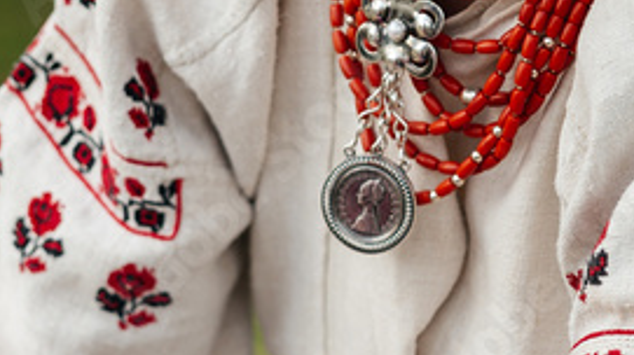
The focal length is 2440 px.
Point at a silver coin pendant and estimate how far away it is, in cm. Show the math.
Pixel: (368, 204)
Edge pixels: (349, 157), (387, 248)
Size in pixels = sqrt((387 - 349)**2 + (248 - 157)**2) = 99 px
Real size ~ 3.9 cm
Depth = focal length * real size / size in pixels = 2440 * 3.9 / 99 = 96.1 cm
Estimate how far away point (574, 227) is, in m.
0.91
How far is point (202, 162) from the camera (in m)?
1.02
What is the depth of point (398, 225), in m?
0.96
